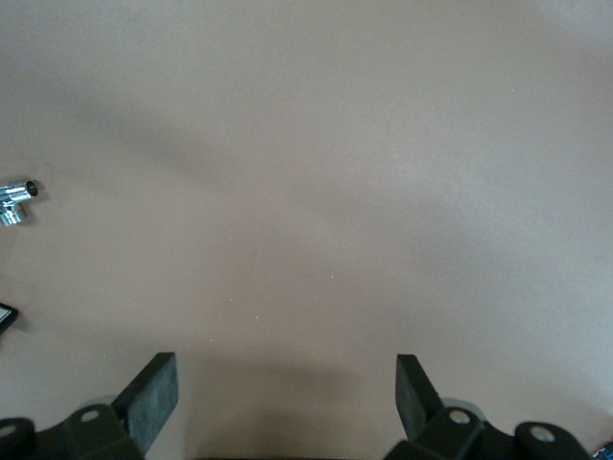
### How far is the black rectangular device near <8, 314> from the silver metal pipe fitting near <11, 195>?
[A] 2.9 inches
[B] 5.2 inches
B

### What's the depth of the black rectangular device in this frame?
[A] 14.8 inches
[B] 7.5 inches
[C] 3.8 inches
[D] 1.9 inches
A

